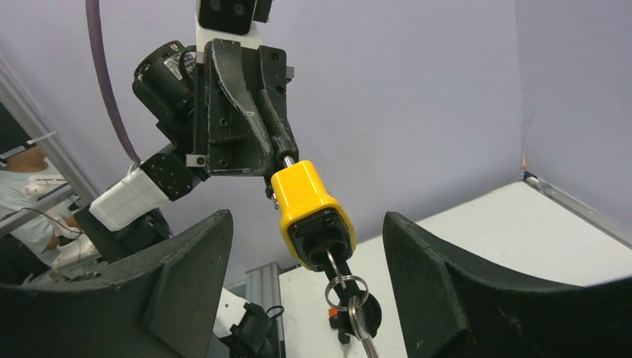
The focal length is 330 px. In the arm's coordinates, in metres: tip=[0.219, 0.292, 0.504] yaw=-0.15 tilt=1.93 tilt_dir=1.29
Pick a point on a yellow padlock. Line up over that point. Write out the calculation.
Yellow padlock: pixel (308, 209)
Spot straight below the gripper: (307, 218)
Gap right in the image ~ 0.004 m
Gap up in the image ~ -0.005 m (as if seen from straight overhead; perspective puts the point's pixel above the landing spot)
Image right, in the arm's axes = (cos(yaw), sin(yaw)) = (cos(-0.15), sin(-0.15)) = (0.989, -0.149)
Image up, in the arm's axes = (-sin(yaw), cos(yaw)) = (0.149, 0.989)
Move = gap right * image right + gap up * image up = 0.004 * (0.989, -0.149) + (-0.005) * (0.149, 0.989) = (0.003, -0.006) m
Target = tip + move = (0.219, 0.292) + (0.003, -0.006) = (0.222, 0.286) m
Length of the move = sqrt(0.003**2 + (-0.006)**2) = 0.007 m
Lined up before moving (within 0.02 m)? 0.007 < 0.02, so yes
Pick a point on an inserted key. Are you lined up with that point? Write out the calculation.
Inserted key: pixel (332, 262)
Spot straight below the gripper: (307, 218)
Gap right in the image ~ 0.006 m
Gap up in the image ~ -0.016 m
Image right, in the arm's axes = (cos(yaw), sin(yaw)) = (cos(-0.15), sin(-0.15)) = (0.989, -0.149)
Image up, in the arm's axes = (-sin(yaw), cos(yaw)) = (0.149, 0.989)
Move = gap right * image right + gap up * image up = 0.006 * (0.989, -0.149) + (-0.016) * (0.149, 0.989) = (0.004, -0.017) m
Target = tip + move = (0.219, 0.292) + (0.004, -0.017) = (0.223, 0.275) m
Length of the move = sqrt(0.004**2 + (-0.017)**2) = 0.017 m
Lined up (within 0.02 m)? 0.017 < 0.02, so yes
